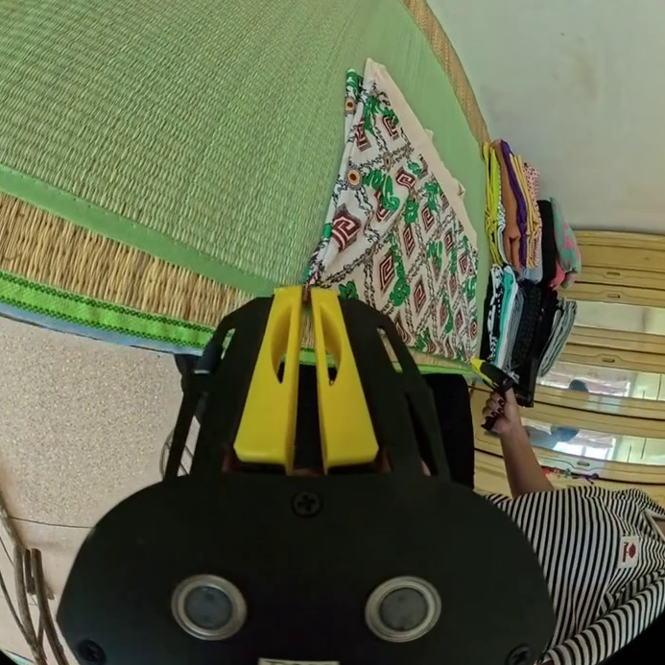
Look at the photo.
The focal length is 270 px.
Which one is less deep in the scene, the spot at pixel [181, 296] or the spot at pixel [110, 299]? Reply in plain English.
Depth-wise, of the spot at pixel [181, 296] and the spot at pixel [110, 299], the nearer is the spot at pixel [110, 299].
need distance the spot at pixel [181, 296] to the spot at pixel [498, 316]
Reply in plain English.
The real-world distance between the spot at pixel [181, 296] and the spot at pixel [498, 316] is approximately 120.7 centimetres.
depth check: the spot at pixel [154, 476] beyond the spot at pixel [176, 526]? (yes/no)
yes
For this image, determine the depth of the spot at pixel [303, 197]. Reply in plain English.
The spot at pixel [303, 197] is at a depth of 25.8 centimetres.
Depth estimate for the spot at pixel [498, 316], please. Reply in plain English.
The camera sees the spot at pixel [498, 316] at a depth of 105.8 centimetres.
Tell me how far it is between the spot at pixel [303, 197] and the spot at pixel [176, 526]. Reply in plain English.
The distance of the spot at pixel [303, 197] from the spot at pixel [176, 526] is about 28.2 centimetres.
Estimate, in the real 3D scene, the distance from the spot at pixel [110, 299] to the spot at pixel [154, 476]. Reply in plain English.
The segment joining the spot at pixel [110, 299] and the spot at pixel [154, 476] has a length of 99.3 centimetres.
